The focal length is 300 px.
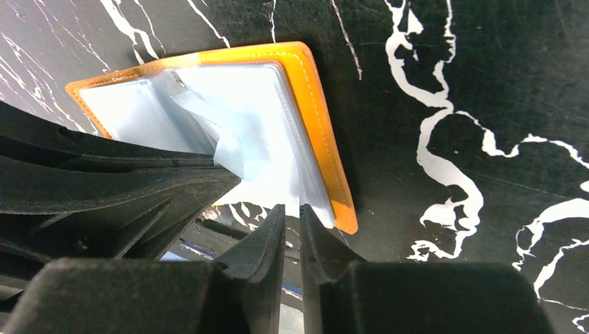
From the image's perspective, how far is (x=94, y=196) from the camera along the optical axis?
10.8cm

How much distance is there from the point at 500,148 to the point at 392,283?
0.084 m

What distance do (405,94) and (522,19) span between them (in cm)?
3.6

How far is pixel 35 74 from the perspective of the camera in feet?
0.788

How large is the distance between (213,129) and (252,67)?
0.183 ft

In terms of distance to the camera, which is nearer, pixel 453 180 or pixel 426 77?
pixel 426 77

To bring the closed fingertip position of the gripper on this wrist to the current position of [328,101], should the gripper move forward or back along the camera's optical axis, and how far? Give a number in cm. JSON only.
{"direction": "back", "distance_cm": 3.1}

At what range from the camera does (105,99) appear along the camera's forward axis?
18.5 centimetres

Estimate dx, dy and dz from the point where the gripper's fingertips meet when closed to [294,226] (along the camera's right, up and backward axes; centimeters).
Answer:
(0.2, -2.0, -6.1)

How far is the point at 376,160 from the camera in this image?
5.03 inches

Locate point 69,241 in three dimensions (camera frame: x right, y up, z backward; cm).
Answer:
(-8.9, -2.8, -11.8)

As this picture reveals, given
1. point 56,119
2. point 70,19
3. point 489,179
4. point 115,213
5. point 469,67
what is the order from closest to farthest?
point 469,67 < point 489,179 < point 115,213 < point 70,19 < point 56,119

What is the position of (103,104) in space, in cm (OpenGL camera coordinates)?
(-12.1, 4.2, -18.9)

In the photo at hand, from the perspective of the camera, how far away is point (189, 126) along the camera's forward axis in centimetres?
16.9

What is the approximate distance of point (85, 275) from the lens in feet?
0.107

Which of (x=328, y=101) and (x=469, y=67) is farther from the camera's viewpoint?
(x=328, y=101)

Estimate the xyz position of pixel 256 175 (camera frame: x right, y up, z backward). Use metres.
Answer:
(-0.021, -0.003, -0.166)

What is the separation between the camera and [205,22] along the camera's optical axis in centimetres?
12.0

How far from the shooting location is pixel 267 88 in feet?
0.383

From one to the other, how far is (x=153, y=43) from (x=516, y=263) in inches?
7.66

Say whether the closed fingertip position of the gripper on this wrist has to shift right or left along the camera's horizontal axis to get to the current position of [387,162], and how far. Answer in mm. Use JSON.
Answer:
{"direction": "right", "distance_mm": 40}

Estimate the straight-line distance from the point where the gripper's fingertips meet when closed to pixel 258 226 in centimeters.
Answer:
4.1

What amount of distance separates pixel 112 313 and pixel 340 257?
6.0 centimetres

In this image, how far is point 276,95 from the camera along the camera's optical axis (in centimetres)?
11.7

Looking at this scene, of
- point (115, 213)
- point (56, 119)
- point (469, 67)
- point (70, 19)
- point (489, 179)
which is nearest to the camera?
point (469, 67)

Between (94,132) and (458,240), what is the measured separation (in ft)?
0.967

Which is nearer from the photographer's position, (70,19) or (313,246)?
(313,246)
